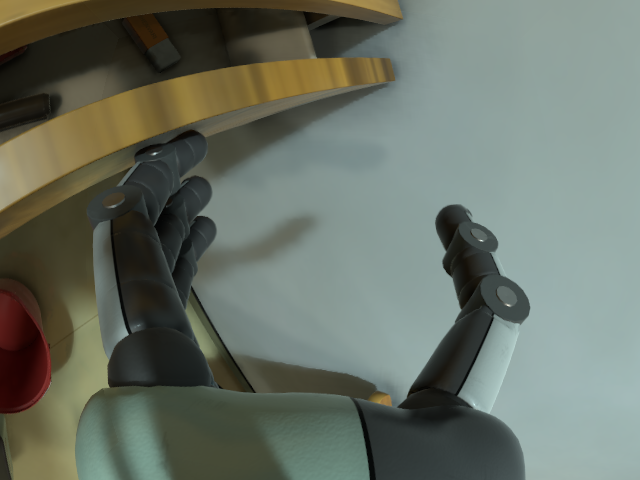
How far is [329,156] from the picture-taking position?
27.2 centimetres

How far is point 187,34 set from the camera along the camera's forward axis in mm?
205

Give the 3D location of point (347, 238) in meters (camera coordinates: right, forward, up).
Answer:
(0.029, 0.311, 0.002)

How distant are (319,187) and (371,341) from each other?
21.2 cm

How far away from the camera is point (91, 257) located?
66.3cm

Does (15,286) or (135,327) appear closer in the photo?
(135,327)

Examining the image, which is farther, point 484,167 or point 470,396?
point 484,167

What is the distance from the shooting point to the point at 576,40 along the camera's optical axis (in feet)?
0.329

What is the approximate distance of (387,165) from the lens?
23.8 cm

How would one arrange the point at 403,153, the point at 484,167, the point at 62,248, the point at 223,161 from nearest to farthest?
1. the point at 484,167
2. the point at 403,153
3. the point at 223,161
4. the point at 62,248

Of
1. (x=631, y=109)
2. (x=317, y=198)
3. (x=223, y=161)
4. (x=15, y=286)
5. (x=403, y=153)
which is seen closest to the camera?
(x=631, y=109)

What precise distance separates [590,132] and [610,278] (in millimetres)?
110

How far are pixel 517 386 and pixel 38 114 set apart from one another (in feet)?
1.593

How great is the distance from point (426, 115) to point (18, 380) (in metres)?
0.922

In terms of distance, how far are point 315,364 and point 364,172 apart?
0.399 metres

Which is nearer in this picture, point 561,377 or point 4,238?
point 561,377

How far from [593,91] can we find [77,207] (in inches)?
38.18

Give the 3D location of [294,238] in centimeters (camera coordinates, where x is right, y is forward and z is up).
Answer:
(-3.2, 37.0, 0.2)

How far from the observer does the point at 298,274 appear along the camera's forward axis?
0.405 metres

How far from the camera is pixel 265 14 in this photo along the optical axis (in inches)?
7.59

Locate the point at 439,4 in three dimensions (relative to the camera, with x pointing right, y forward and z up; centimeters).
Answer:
(7.9, 14.3, 15.6)

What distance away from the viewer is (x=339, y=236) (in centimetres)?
31.7

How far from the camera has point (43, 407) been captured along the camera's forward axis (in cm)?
51.3
